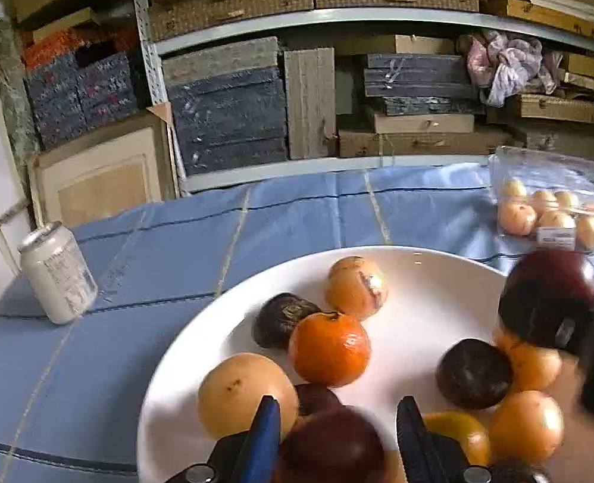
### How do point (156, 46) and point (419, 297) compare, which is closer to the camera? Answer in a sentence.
That would be point (419, 297).

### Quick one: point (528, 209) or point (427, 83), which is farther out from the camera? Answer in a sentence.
That's point (427, 83).

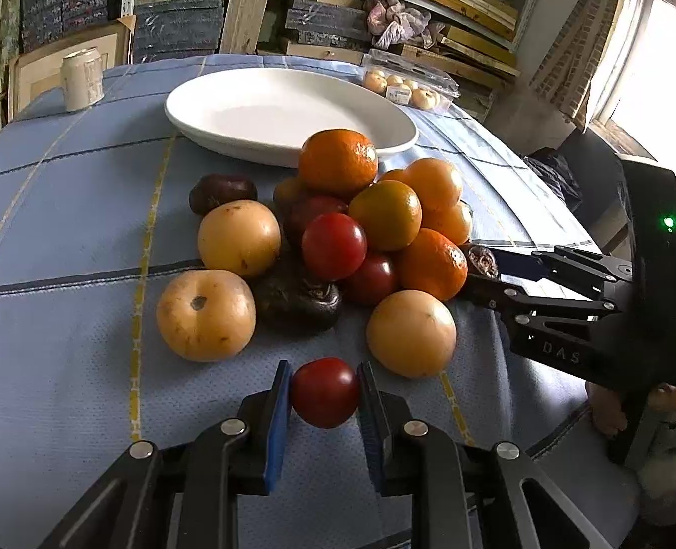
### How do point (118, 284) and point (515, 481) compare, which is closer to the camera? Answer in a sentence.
That would be point (515, 481).

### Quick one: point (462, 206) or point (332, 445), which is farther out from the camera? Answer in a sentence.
That's point (462, 206).

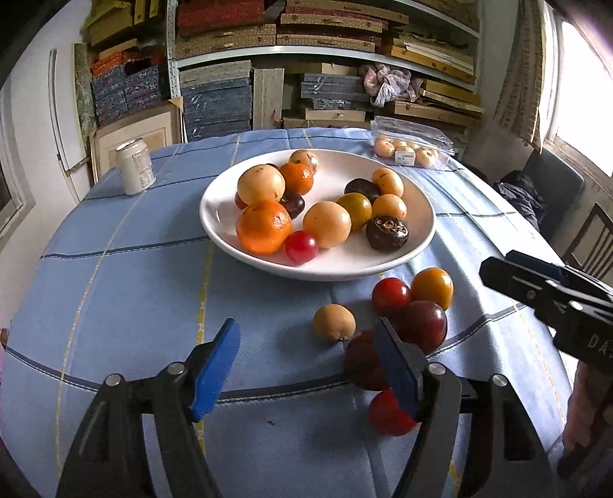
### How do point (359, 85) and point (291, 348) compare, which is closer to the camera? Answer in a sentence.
That would be point (291, 348).

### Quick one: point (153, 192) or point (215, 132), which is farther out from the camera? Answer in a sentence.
That's point (215, 132).

